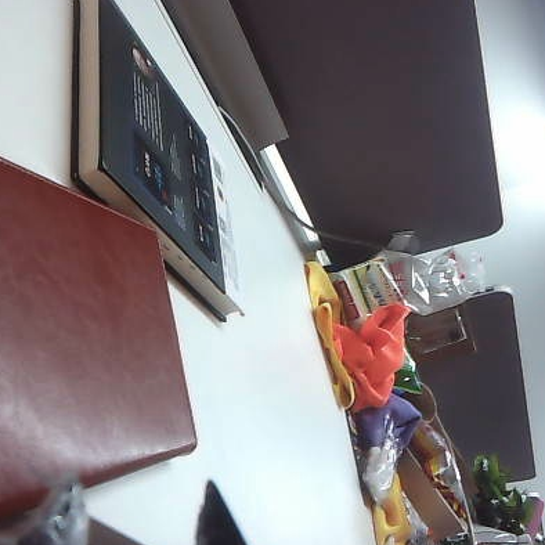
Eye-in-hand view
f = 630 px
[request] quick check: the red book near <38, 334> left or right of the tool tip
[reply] Looks like left.
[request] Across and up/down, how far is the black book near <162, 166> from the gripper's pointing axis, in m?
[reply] Move 0.02 metres left and 0.09 metres down.
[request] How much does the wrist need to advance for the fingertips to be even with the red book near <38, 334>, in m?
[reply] 0.15 metres ahead.
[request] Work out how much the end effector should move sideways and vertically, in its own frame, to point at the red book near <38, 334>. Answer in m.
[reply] Move 0.06 metres left and 0.08 metres down.
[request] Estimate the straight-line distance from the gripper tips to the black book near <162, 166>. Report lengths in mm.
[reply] My estimate: 392 millimetres.
